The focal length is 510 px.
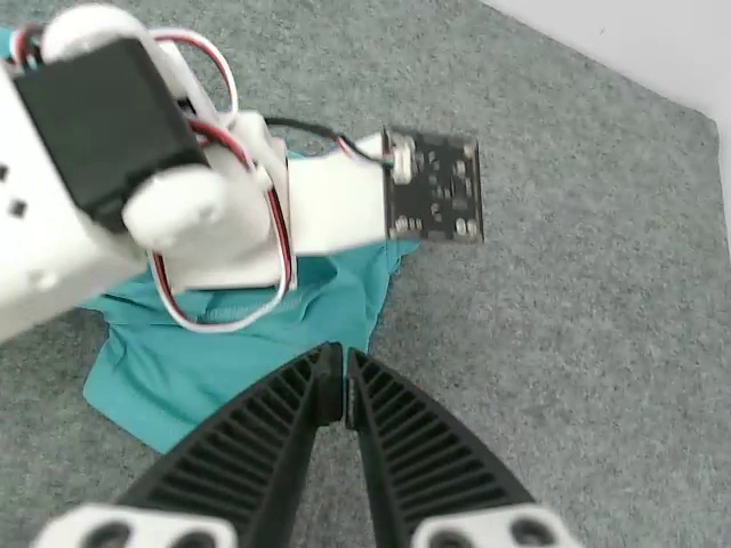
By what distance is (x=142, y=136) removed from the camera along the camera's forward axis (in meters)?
0.113

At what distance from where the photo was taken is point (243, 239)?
0.493 ft

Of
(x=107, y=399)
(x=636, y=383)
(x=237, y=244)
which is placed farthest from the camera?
(x=636, y=383)

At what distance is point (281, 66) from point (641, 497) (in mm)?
424

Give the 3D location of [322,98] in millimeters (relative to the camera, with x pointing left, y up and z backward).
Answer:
(41, 132, -388)

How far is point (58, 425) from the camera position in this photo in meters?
0.265

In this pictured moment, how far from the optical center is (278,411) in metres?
0.110

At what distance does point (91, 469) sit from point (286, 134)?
23.9 cm

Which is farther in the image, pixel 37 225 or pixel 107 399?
pixel 107 399

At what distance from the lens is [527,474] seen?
365 millimetres

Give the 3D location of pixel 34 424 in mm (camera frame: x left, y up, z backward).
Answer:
(173, -76, -261)

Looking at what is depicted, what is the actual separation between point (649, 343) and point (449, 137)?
355 mm

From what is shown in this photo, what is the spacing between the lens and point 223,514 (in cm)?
7.9

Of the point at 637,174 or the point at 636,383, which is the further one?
the point at 637,174

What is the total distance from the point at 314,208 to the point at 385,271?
170mm

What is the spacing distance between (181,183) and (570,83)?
18.90 inches

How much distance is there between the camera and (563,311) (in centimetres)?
41.9

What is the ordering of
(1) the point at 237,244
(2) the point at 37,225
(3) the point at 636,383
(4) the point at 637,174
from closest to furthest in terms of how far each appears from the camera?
1. (2) the point at 37,225
2. (1) the point at 237,244
3. (3) the point at 636,383
4. (4) the point at 637,174

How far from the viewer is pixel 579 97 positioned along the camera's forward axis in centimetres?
50.2

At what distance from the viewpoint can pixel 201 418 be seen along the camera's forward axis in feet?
0.955

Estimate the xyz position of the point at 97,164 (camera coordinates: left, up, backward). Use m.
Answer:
(0.060, 0.024, -0.112)

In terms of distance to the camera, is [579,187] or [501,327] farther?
[579,187]

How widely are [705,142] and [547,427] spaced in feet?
1.264
